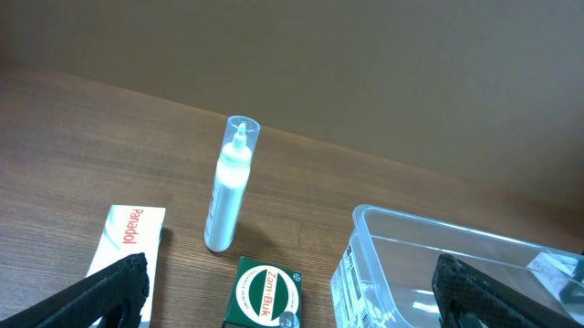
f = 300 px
Operator: Camera view: the bottle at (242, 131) left or right of the gripper?
Robot: Left
Operator: Would a 20 centimetres advance of the TCP along its approach vector fall short of the green Zam-Buk box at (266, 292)?
Robot: No
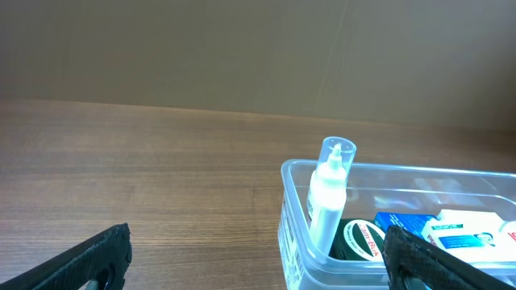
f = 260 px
Operator: Camera view: the dark blue lozenge box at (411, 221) left or right of the gripper?
Robot: Right
Operator: Would a 20 centimetres advance of the TCP along its approach vector fall short of the bottle?
Robot: No
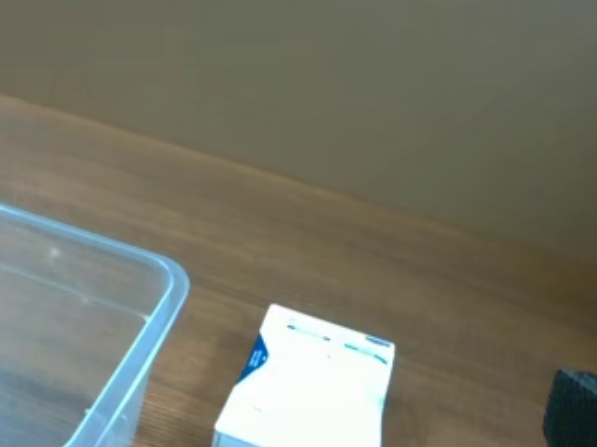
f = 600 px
Operator: Would a 20 centimetres advance of the TCP along its approach vector fall short of the white box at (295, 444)?
Robot: No
